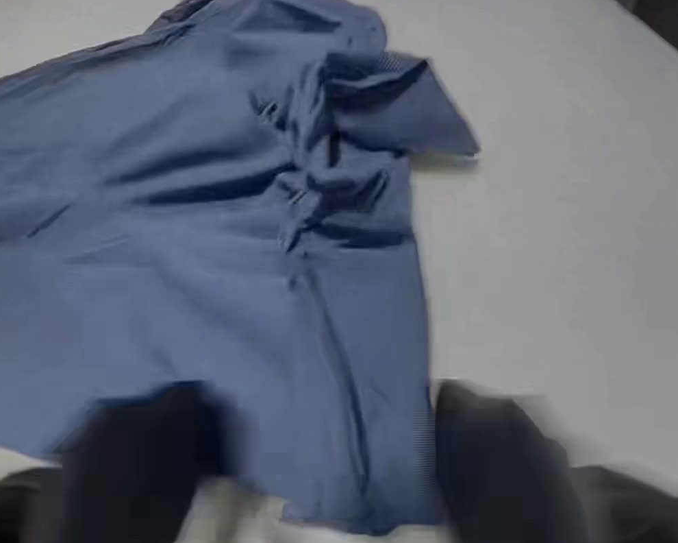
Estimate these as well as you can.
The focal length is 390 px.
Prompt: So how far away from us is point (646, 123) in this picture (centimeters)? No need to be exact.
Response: 21 cm

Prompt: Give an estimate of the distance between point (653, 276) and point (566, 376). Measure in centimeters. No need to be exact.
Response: 8 cm

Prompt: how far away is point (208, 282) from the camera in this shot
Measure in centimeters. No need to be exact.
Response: 15 cm

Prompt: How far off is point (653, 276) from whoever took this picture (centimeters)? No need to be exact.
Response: 15 cm

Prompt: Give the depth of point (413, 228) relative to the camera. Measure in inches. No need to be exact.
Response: 7 in

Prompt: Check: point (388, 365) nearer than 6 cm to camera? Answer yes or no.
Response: no

